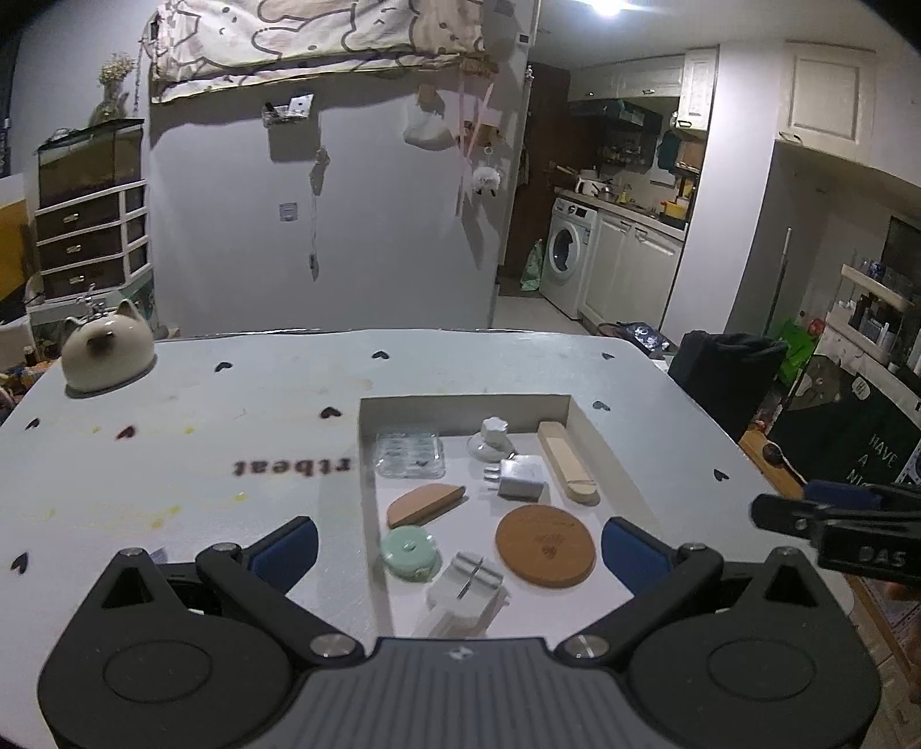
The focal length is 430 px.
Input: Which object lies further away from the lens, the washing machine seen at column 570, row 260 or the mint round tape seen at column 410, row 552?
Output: The washing machine.
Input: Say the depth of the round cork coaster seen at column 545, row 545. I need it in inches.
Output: 15 inches.
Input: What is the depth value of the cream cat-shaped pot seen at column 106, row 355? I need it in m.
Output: 0.49 metres.
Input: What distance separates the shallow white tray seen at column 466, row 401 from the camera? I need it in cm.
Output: 52 centimetres.
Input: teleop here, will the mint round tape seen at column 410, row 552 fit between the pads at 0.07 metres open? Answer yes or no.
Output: Yes.
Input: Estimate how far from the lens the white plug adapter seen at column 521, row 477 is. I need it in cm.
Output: 44 centimetres.
